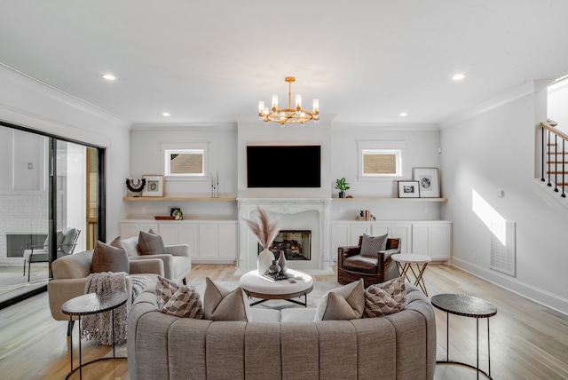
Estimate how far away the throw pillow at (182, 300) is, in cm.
190.7
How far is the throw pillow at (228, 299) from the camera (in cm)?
185.6
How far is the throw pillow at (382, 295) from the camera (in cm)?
190.3
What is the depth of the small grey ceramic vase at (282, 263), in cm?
356.2
